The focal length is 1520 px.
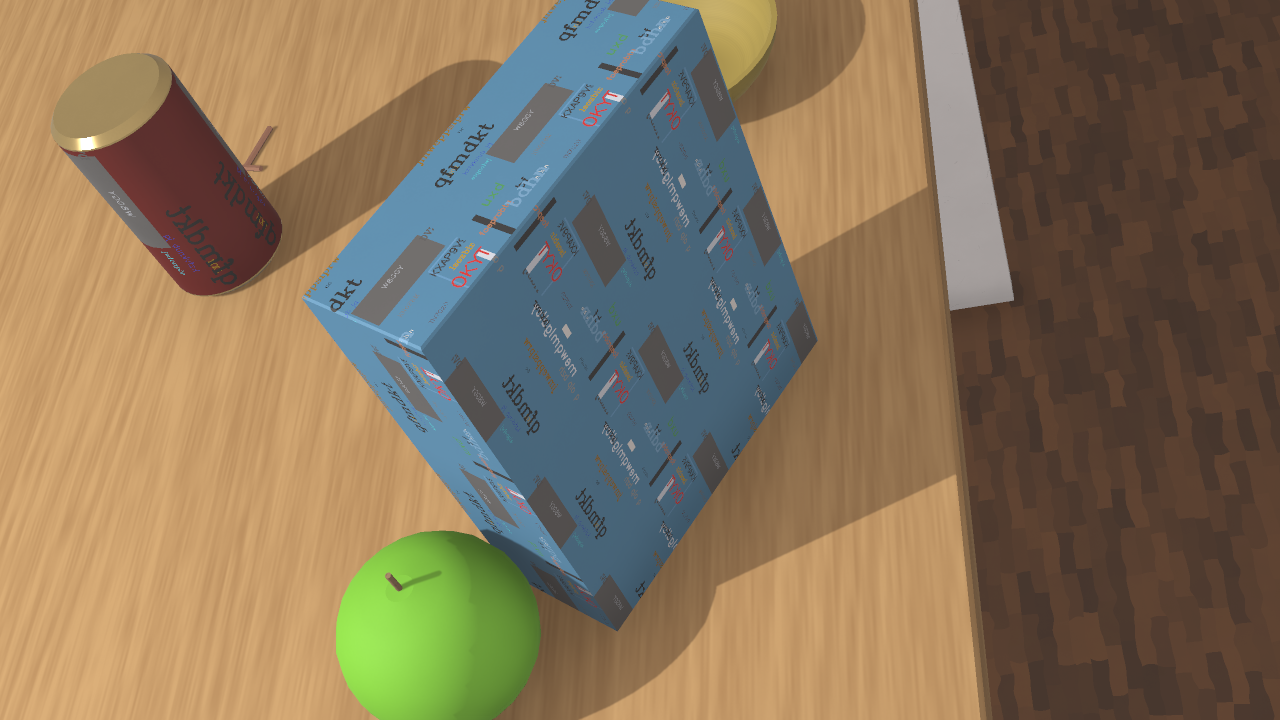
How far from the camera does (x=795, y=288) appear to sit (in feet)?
2.111

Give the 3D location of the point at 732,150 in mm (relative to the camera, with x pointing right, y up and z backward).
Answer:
(35, 79, -572)

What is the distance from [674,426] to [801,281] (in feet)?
0.426

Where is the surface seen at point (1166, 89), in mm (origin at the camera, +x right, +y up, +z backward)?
(543, 279, -1566)

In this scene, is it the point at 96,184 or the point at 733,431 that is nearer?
the point at 733,431

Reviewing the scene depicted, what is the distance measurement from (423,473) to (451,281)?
0.762ft

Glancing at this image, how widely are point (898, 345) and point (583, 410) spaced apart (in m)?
0.175

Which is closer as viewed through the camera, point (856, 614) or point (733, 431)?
point (856, 614)

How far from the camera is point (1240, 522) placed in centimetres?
126.3

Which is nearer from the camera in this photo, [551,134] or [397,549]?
[551,134]

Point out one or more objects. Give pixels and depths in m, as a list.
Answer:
- hex key [257,151]: 0.879 m

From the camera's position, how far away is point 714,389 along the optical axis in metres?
0.617

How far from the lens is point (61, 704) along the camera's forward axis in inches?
26.94

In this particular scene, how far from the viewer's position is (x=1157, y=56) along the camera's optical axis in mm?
1596

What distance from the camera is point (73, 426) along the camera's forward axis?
2.596 ft

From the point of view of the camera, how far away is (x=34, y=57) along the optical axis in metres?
1.019

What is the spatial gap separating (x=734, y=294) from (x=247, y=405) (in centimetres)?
28.5

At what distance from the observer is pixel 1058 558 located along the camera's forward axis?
1.294m
